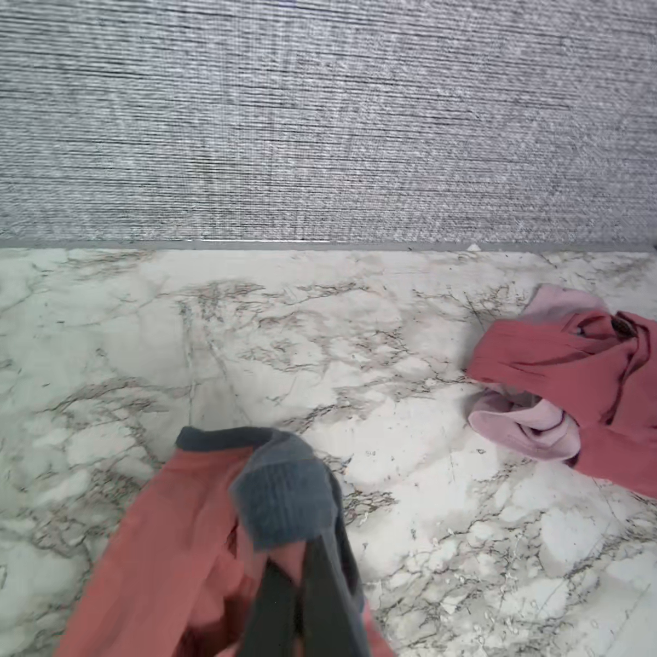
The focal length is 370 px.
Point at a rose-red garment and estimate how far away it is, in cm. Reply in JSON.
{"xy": [631, 377], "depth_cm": 35.6}
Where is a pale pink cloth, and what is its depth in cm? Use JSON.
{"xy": [518, 420], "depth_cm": 37.2}
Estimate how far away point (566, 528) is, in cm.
35.9
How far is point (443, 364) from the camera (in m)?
0.443
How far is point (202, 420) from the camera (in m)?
0.373
